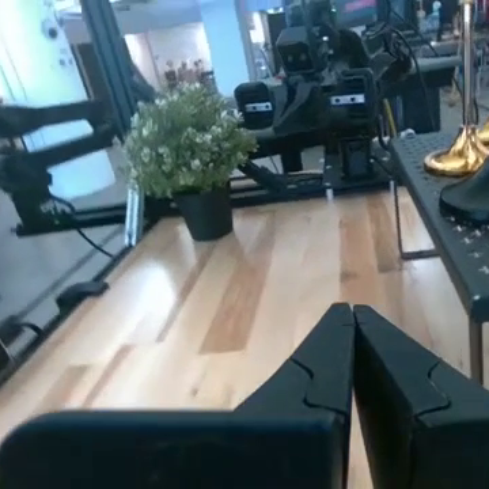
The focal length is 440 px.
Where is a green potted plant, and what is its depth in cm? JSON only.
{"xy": [190, 144], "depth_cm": 56.9}
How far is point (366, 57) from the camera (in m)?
0.655
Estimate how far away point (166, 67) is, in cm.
440.4
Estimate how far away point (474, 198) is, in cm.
25.6
